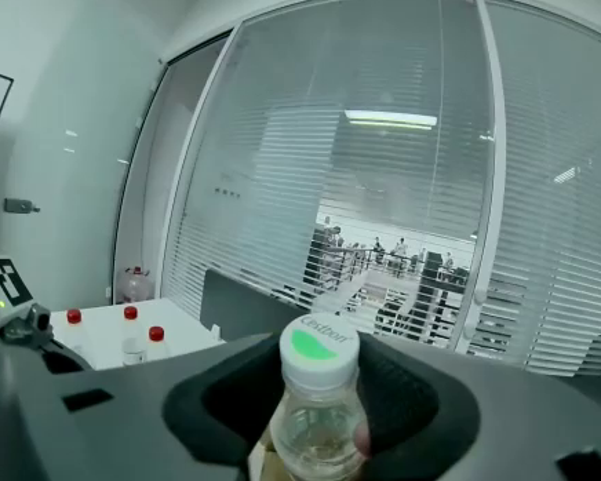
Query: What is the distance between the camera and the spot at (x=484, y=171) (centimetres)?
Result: It's roughly 42.2 centimetres from the lens.
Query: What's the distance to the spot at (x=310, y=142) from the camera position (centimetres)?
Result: I'd say 67.4 centimetres.
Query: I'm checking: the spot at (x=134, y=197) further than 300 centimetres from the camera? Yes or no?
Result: No
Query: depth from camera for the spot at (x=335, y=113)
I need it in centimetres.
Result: Close to 63.0 centimetres.
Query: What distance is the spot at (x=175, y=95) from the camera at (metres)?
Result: Approximately 1.725 metres.
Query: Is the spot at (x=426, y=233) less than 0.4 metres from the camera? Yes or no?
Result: No
